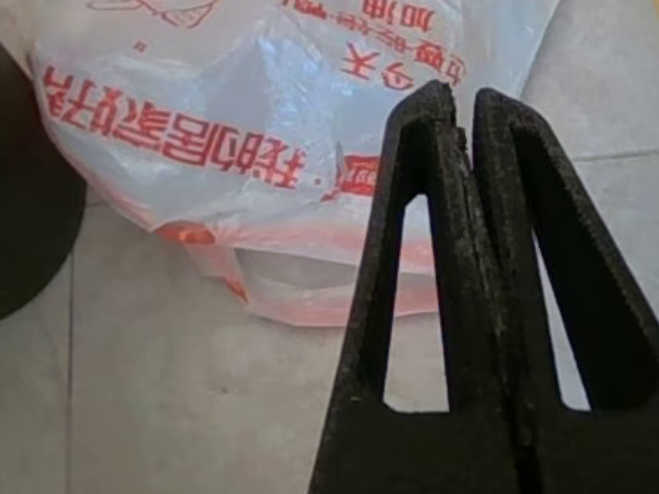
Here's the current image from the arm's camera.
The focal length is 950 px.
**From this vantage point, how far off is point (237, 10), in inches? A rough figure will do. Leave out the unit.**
22

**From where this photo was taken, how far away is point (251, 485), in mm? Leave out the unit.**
627

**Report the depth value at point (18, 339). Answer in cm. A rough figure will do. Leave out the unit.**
66

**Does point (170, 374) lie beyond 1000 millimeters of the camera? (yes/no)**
No

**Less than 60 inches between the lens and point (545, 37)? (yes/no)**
Yes

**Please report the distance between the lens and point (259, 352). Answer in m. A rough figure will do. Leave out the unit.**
0.64

